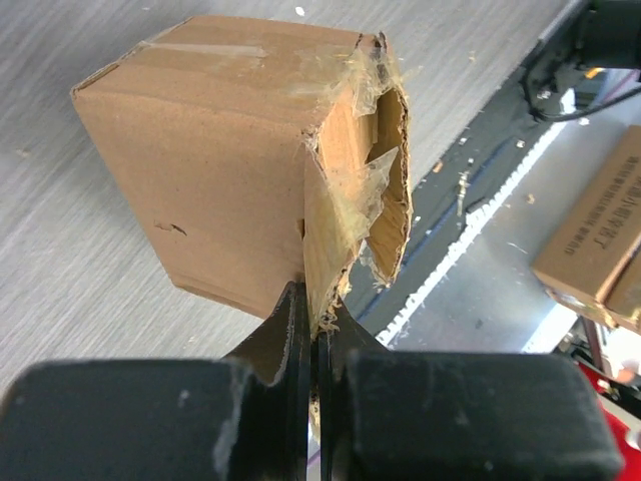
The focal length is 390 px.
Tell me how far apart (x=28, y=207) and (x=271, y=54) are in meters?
0.171

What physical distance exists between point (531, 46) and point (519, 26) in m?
0.031

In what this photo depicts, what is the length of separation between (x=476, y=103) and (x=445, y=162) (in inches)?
2.50

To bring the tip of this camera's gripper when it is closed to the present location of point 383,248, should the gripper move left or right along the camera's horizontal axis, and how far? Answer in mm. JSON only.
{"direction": "right", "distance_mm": 34}

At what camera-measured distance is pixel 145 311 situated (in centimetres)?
27.9

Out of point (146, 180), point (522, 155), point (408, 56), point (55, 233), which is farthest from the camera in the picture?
point (522, 155)

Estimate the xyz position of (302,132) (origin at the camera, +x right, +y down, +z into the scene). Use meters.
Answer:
(-0.005, -0.030, 0.108)

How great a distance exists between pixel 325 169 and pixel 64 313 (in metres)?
0.223

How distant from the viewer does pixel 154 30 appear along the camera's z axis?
0.714 feet

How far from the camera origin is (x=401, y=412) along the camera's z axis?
0.031 meters

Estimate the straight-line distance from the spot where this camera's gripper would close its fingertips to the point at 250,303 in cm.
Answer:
5.4

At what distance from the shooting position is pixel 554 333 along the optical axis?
73.4 cm

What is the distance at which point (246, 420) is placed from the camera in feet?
0.132

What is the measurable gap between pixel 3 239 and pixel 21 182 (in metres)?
0.035

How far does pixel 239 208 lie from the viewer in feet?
0.451

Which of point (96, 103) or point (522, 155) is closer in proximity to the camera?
point (96, 103)

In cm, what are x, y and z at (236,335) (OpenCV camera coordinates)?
(-7.2, 7.8, 33.3)

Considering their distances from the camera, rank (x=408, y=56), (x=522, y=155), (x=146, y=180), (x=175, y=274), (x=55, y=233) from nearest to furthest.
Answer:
(x=146, y=180)
(x=175, y=274)
(x=55, y=233)
(x=408, y=56)
(x=522, y=155)

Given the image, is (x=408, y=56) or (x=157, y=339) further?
(x=408, y=56)

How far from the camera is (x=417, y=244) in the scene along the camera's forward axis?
0.414 metres

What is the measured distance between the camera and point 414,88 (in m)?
0.332

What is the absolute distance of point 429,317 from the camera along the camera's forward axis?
1.567 feet

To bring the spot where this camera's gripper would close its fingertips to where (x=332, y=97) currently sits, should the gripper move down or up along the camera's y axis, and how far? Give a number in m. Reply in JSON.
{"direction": "up", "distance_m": 0.062}

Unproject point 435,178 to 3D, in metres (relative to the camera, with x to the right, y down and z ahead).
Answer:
(0.113, -0.063, 0.391)

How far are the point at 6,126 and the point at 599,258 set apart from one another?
623mm

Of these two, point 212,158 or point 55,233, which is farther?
point 55,233

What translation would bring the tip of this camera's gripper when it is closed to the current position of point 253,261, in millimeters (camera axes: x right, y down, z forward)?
(-24, -11, 11)
